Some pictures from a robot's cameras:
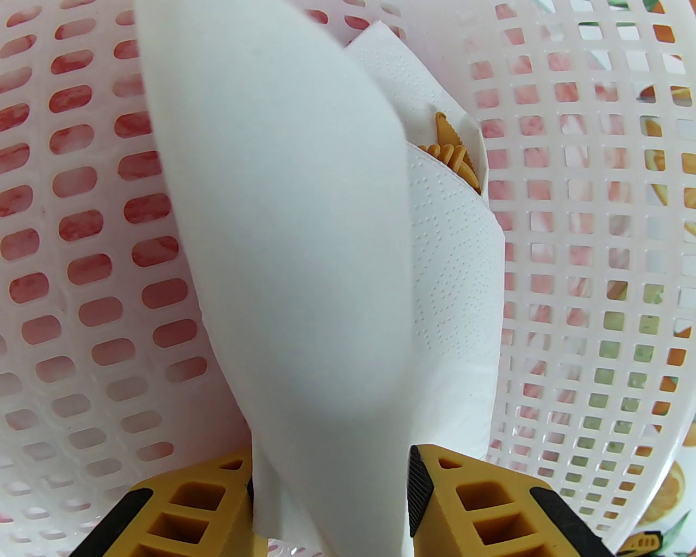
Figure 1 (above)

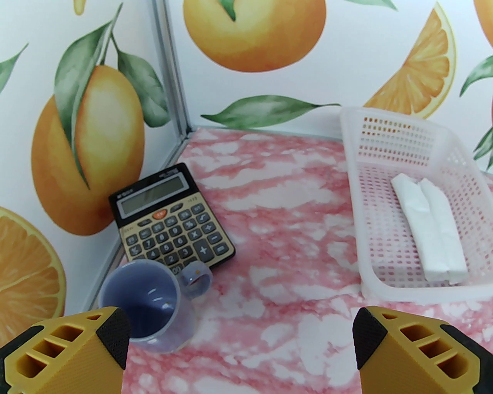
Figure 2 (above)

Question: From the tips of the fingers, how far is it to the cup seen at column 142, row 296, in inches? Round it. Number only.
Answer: 9

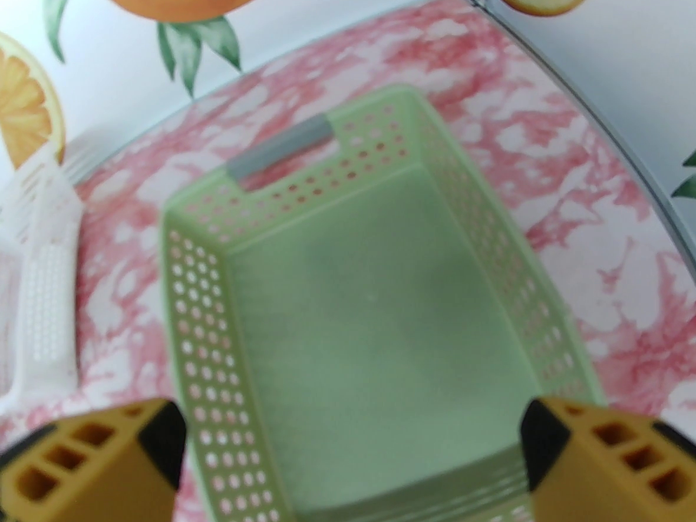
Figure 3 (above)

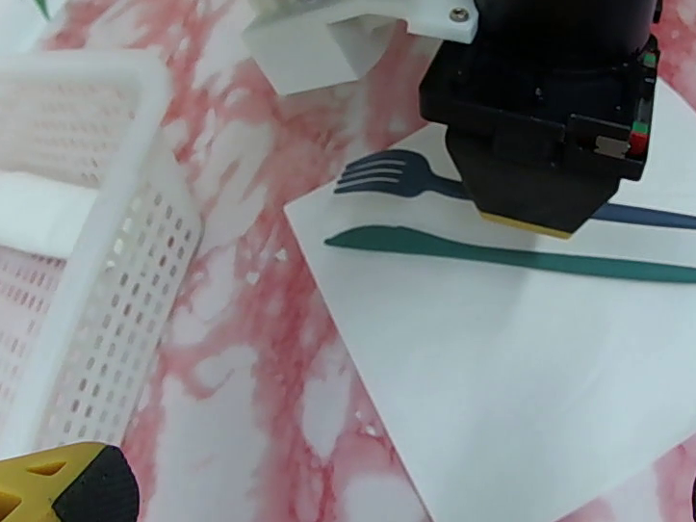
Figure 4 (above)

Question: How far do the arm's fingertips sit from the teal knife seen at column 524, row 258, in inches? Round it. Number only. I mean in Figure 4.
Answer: 8

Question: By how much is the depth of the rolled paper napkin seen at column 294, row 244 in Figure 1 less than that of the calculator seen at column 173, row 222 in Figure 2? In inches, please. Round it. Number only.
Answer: 12

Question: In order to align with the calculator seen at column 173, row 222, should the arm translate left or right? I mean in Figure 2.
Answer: left

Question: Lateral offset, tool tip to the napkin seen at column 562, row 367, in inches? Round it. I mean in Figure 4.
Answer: right: 3

